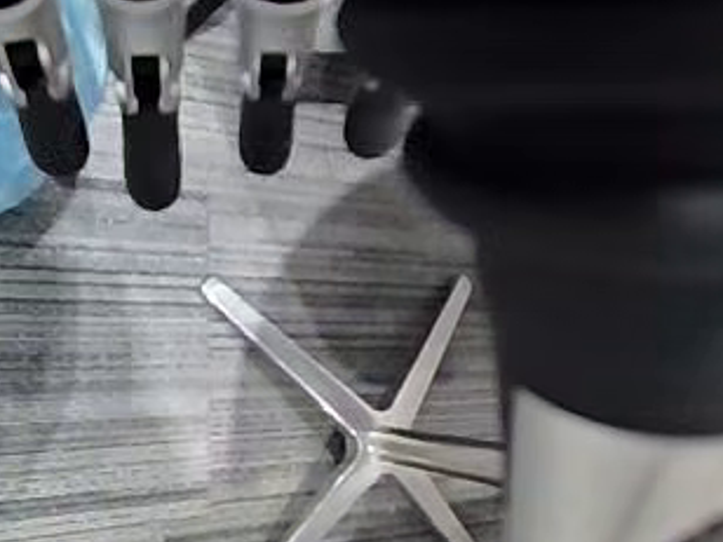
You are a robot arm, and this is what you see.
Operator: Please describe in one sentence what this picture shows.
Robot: Black-tipped robotic fingers and a large dark, out-of-focus form appear above a grey, wood-patterned surface on which a silver metal object with several splayed arms rests, with something light blue at the left edge.
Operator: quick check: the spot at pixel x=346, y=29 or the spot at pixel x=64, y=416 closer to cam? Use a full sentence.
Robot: Between the spot at pixel x=346, y=29 and the spot at pixel x=64, y=416, the lens is nearest to the spot at pixel x=346, y=29.
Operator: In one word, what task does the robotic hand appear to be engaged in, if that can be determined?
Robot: Unclear.
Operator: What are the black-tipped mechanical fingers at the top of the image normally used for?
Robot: Gripping and handling objects.
